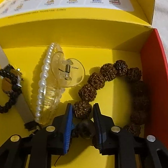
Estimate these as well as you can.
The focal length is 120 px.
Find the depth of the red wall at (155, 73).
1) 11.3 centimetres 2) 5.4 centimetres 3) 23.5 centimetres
1
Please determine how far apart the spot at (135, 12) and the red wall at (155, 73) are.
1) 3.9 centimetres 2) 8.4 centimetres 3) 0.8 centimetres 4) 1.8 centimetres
2
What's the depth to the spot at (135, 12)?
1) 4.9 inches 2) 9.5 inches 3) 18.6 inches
1
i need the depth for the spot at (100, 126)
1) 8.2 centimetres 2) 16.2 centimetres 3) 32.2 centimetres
1
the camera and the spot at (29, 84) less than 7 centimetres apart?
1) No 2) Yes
1
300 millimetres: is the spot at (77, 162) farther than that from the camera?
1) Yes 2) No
2
